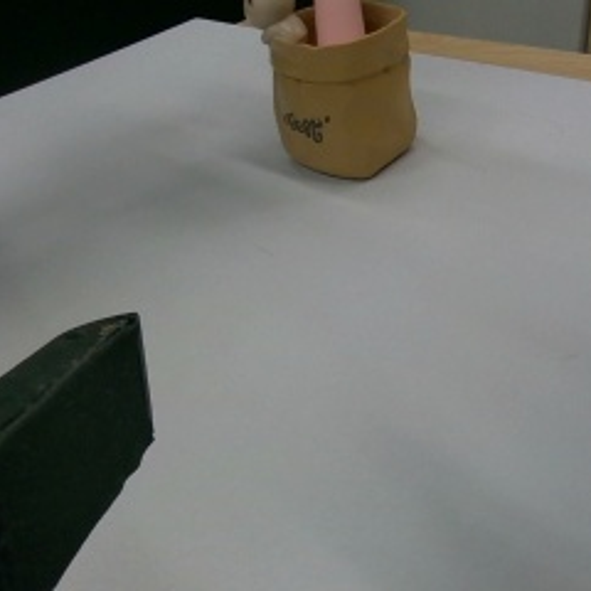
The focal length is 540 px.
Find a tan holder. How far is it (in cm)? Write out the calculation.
Pixel: (343, 92)
Edges: (275, 98), (410, 85)
Apparent size = sqrt((410 - 275)**2 + (98 - 85)**2) = 136 px
Physical size ~ 7.5 cm
Distance = focal length * physical size / apparent size = 540 * 7.5 / 136 = 29.8 cm
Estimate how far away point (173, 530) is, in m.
0.167
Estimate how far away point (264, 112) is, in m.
0.403
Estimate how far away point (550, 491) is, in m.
0.158
